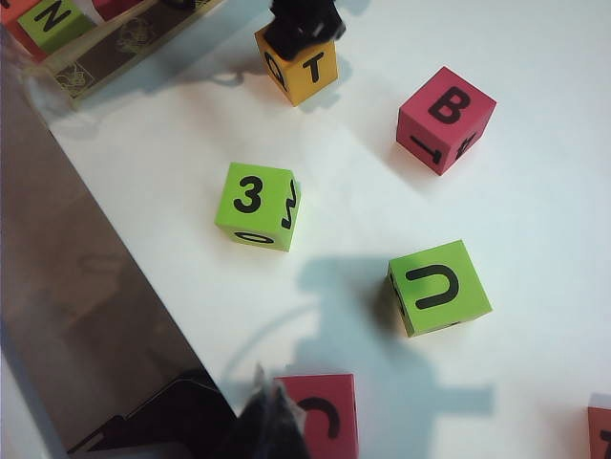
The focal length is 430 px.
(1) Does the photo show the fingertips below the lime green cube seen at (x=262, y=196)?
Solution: Yes.
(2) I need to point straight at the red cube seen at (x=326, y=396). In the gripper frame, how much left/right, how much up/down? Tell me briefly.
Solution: You'd move 1.6 centimetres right and 15.3 centimetres down.
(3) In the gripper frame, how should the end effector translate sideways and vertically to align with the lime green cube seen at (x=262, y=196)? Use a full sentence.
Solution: It's 3.2 centimetres left and 6.8 centimetres down in the gripper's frame.
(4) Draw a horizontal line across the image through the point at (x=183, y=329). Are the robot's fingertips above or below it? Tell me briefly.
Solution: In the image, the robot's fingertips are below the point at (x=183, y=329).
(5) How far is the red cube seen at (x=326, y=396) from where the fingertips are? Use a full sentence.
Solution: The gap from the gripper tips to the red cube seen at (x=326, y=396) is around 19.4 centimetres.
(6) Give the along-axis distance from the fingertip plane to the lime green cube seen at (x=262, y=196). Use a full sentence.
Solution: The lime green cube seen at (x=262, y=196) lies ahead of the gripper tips, along the gripper axis, by 22.6 centimetres.
